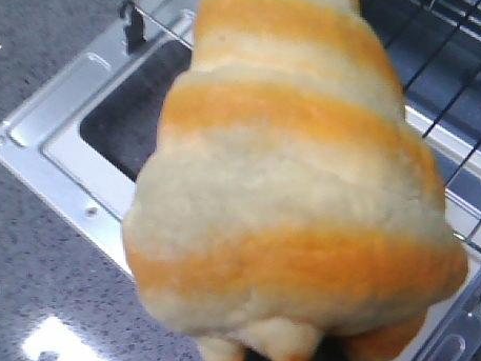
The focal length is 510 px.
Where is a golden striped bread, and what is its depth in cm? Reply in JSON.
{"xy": [285, 225], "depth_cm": 9.2}
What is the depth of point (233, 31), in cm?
11.4
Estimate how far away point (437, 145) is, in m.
0.308
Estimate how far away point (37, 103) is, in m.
0.320
